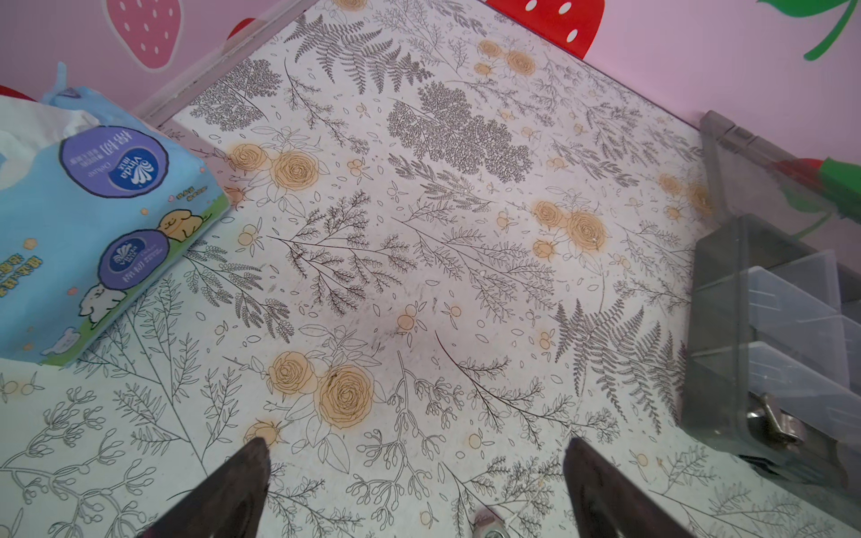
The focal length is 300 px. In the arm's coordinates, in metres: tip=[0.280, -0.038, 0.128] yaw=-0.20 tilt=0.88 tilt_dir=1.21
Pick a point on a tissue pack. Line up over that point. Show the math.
Tissue pack: pixel (93, 210)
Going straight down, the gripper lands at: (381, 435)
Error right in the picture ~ -0.166 m
Error up in the picture ~ 0.110 m
Picture right, in the arm's axes = (cos(yaw), sin(yaw)) = (cos(-0.20), sin(-0.20)) = (0.980, -0.199)
Picture up, in the arm's axes = (-sin(yaw), cos(yaw)) = (0.199, 0.980)
Move = error right * picture right + error up * picture up = -0.166 * (0.980, -0.199) + 0.110 * (0.199, 0.980) = (-0.141, 0.141) m
Goal = tip + move = (0.280, -0.038) + (-0.141, 0.141) = (0.139, 0.103) m
Distance to move = sqrt((-0.141)**2 + 0.141**2) = 0.199 m
Lined up before moving (within 0.02 m)? 0.199 >= 0.02, so no
